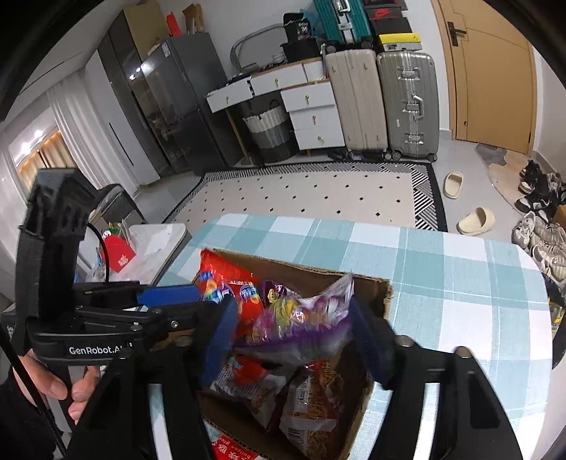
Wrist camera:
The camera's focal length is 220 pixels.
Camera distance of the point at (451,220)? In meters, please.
0.927 m

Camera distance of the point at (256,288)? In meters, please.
0.230 m

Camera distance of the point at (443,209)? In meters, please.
1.003 m

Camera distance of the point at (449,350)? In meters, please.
0.193 m

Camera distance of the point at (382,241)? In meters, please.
0.345 m

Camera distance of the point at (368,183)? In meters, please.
1.359 m

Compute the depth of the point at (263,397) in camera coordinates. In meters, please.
0.176 m

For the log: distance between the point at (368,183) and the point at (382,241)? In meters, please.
1.149 m

